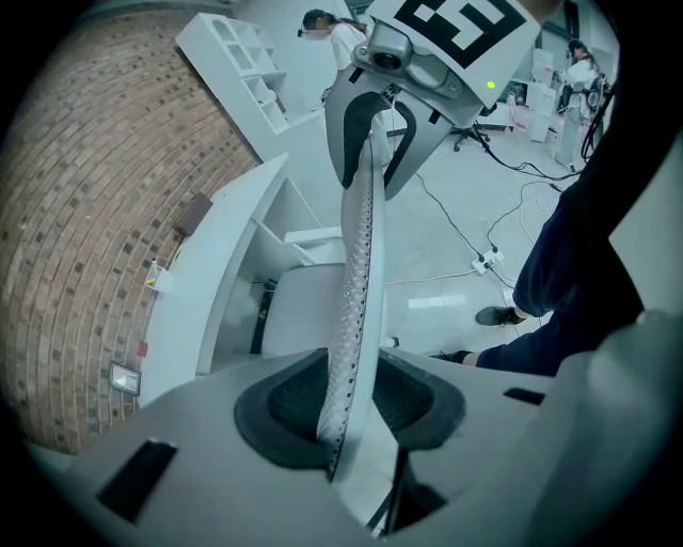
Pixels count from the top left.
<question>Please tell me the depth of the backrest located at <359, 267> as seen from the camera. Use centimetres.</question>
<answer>10.8 centimetres</answer>
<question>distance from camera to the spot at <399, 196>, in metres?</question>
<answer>1.220 metres</answer>
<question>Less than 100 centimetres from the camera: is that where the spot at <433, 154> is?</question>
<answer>no</answer>
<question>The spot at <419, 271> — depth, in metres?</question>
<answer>0.896 metres</answer>
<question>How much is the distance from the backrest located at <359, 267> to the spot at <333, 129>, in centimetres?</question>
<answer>12.5 centimetres</answer>
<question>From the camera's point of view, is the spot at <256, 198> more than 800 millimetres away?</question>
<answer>no</answer>
